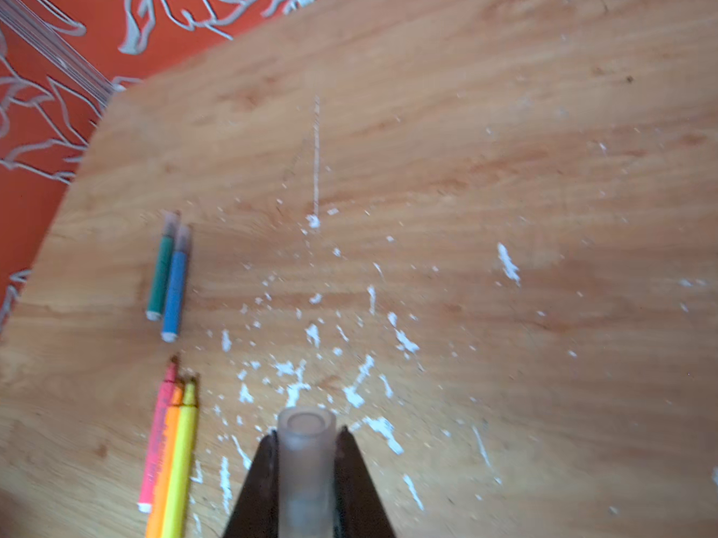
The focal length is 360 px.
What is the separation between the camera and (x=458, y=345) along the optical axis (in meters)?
0.269

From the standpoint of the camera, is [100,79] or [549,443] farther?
[100,79]

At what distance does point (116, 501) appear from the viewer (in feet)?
1.054

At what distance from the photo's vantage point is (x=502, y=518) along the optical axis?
0.745 feet

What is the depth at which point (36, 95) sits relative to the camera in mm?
599

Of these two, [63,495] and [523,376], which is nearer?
[523,376]

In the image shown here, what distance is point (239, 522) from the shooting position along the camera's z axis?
63 millimetres

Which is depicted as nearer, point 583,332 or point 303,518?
point 303,518

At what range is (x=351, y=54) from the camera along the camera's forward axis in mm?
432

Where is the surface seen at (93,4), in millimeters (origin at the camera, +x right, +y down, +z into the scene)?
(-469, -440, 553)

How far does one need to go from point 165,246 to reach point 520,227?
1.242 feet

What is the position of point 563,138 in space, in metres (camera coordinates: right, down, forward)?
(0.153, -0.095, 0.296)

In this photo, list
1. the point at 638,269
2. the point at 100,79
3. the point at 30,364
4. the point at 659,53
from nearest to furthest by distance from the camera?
1. the point at 638,269
2. the point at 659,53
3. the point at 30,364
4. the point at 100,79

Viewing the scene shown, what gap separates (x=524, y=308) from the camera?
263 millimetres

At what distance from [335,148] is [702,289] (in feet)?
0.966

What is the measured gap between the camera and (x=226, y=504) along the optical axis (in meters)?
0.284

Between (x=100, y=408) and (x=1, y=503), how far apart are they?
16.6cm

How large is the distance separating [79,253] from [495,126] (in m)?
0.589

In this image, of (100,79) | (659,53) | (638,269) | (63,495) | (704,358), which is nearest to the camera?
(704,358)

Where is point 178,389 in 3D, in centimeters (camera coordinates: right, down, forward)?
(-17.2, 10.7, 32.9)

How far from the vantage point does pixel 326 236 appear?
0.345m

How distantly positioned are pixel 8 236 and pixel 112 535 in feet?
1.786

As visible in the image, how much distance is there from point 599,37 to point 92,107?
2.894 feet
